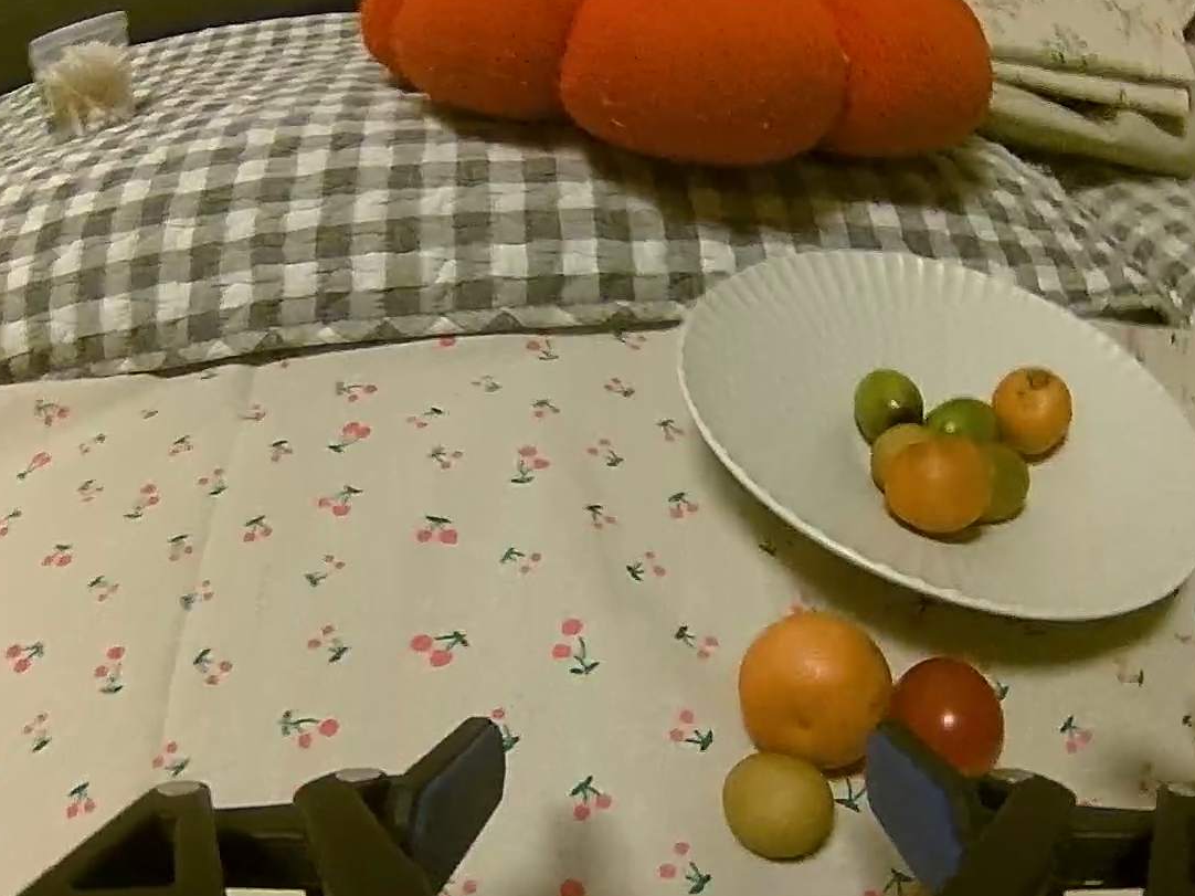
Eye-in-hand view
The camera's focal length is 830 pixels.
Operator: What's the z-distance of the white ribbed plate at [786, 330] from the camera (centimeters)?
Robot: Estimated at 33 cm.
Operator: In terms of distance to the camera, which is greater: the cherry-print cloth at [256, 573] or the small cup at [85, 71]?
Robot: The small cup is the farther one.
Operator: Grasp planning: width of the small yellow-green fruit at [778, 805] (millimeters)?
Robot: Best guess: 29 mm.
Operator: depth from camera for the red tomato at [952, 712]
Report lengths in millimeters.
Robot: Somewhere near 208 mm.
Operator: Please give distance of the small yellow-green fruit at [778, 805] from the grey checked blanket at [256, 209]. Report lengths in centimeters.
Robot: Around 33 cm, point to point.
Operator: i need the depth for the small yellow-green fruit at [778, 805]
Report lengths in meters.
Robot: 0.19 m.
